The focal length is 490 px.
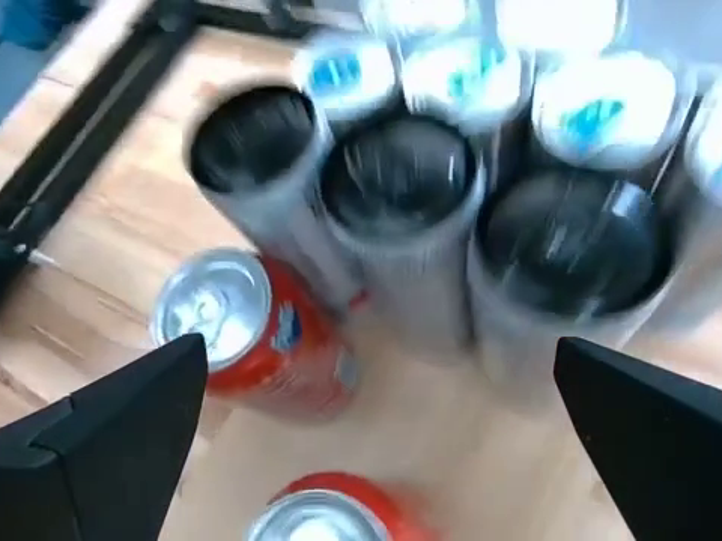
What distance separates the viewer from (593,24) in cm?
20.2

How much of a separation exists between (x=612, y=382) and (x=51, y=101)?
2.102ft

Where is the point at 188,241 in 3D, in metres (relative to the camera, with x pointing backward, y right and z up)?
(-0.423, -0.151, 0.026)

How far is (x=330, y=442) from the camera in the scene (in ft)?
0.926

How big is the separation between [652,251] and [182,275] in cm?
16.9

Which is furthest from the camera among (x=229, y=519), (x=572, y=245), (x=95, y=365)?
(x=95, y=365)

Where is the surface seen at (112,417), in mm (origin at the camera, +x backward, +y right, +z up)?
(-68, -35, -21)

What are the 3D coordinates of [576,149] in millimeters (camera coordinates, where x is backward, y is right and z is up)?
(-168, 74, 41)

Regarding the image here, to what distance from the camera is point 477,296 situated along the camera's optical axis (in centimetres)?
15.1

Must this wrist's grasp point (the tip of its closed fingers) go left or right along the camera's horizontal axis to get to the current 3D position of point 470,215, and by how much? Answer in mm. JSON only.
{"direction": "right", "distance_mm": 25}

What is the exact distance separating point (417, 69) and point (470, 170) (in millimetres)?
71

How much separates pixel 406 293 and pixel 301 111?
0.080 m

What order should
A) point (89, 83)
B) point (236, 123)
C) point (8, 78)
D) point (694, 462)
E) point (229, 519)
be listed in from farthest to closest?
point (8, 78), point (89, 83), point (229, 519), point (236, 123), point (694, 462)

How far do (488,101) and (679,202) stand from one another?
77 millimetres

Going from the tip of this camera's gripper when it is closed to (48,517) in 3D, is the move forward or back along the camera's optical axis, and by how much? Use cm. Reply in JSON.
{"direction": "back", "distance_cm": 5.4}

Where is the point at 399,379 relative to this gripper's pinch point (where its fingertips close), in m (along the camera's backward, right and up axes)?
(-0.178, 0.015, -0.046)

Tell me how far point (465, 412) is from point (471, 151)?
6.51 inches

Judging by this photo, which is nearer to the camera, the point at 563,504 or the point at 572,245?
the point at 572,245

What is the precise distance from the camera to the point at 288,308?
0.197m

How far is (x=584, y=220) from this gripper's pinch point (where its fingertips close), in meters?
0.068

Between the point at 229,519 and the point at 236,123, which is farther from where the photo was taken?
the point at 229,519

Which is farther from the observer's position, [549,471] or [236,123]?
[549,471]

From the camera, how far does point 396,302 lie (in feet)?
0.677

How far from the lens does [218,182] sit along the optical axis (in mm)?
177

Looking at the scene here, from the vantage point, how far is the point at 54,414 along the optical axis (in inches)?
2.63

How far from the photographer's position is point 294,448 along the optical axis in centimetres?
28.5

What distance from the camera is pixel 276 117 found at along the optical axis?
0.182 metres
